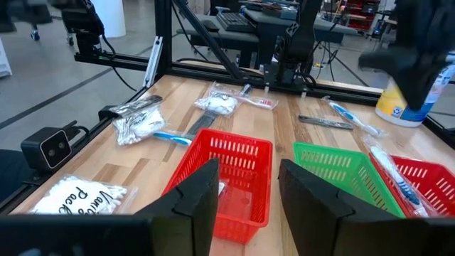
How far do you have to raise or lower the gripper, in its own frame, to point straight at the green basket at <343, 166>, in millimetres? down by 125 millimetres
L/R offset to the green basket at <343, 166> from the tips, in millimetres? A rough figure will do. right by 169 millimetres
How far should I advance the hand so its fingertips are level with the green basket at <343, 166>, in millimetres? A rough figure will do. about 219 millimetres
